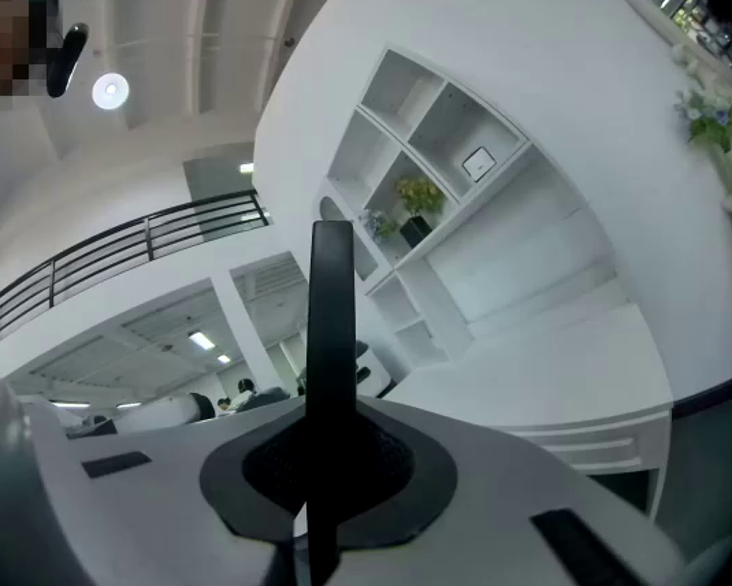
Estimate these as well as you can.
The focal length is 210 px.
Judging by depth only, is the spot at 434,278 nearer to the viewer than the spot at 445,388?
no

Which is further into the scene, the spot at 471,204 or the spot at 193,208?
Of the spot at 471,204 and the spot at 193,208, the one with the larger depth is the spot at 193,208.

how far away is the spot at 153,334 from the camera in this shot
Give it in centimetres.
Looking through the camera, the spot at 153,334 is about 232.4 cm away.

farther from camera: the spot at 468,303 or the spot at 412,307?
Depth comparison of the spot at 468,303 and the spot at 412,307: the farther is the spot at 412,307.

